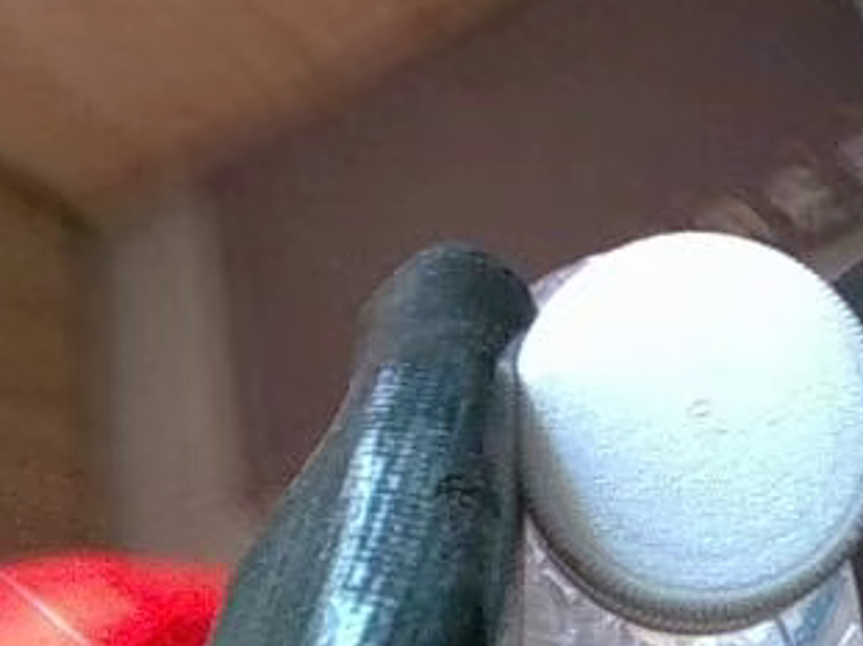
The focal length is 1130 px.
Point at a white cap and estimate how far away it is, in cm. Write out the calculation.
Pixel: (700, 383)
Endpoints: (697, 233), (711, 629)
Size in the image = sqrt((711 - 697)^2 + (629 - 233)^2) = 396 px
Real size: about 3.1 cm
Depth = focal length * real size / size in the image = 1130 * 3.1 / 396 = 8.8 cm
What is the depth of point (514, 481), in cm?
7.5
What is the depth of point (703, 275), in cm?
8.8
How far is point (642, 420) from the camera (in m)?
0.08
